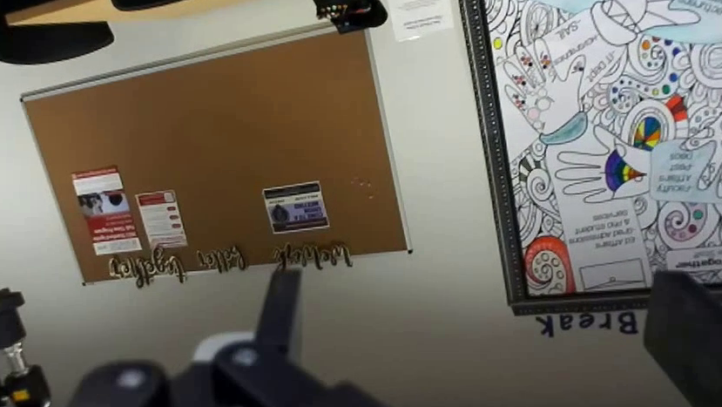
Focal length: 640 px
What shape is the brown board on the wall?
Rectangular.
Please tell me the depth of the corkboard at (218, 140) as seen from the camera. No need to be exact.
3.1 metres.
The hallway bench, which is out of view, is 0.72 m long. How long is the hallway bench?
0.72 m
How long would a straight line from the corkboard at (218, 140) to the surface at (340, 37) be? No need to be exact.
0.8 metres.
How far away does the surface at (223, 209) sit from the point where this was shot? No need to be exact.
3.2 metres.
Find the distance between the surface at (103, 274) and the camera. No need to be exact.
3.5 metres.
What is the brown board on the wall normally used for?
It is used for pinning up notices, flyers and other papers.
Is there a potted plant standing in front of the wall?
No, there isn't.
